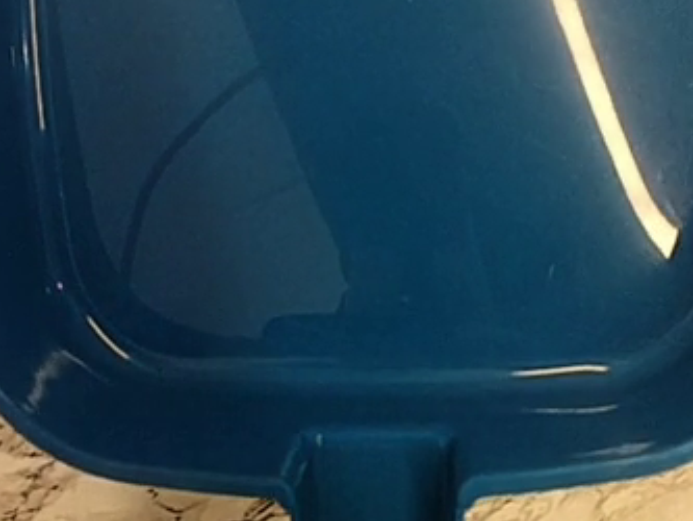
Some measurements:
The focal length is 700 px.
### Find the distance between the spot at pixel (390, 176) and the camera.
approximately 3.5 inches

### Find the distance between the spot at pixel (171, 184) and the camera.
approximately 3.6 inches

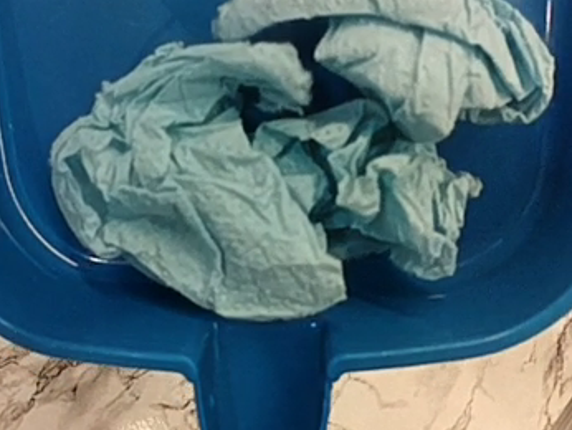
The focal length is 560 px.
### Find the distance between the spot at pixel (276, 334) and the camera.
approximately 3.2 inches

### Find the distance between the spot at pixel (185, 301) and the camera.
approximately 3.5 inches

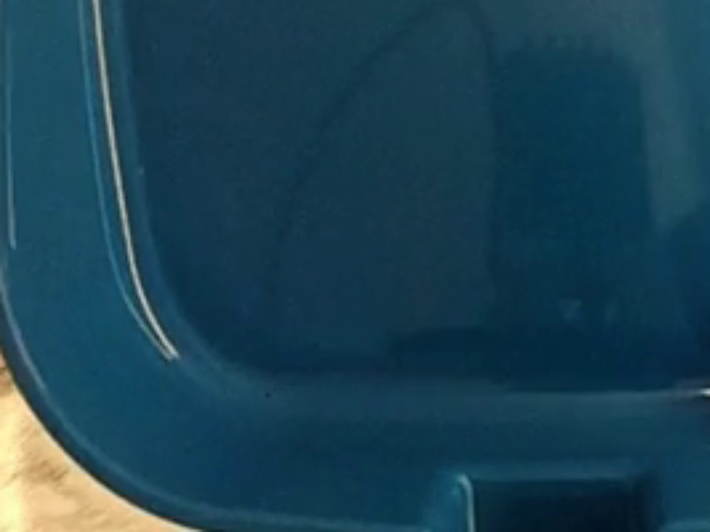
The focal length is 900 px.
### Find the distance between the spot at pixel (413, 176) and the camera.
approximately 3.9 inches

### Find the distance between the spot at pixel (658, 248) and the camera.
approximately 3.7 inches

